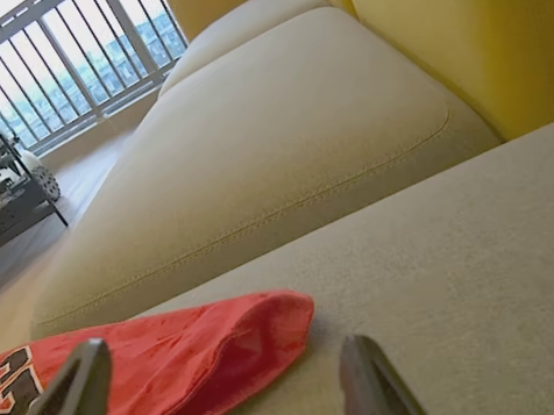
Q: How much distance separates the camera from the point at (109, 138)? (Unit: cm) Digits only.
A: 316.3
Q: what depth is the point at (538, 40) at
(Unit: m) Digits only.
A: 0.458
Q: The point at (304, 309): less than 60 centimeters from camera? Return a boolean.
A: true
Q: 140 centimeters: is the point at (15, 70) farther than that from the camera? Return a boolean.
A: true
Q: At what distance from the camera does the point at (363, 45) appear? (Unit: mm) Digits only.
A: 853
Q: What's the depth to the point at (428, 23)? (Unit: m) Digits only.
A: 0.652
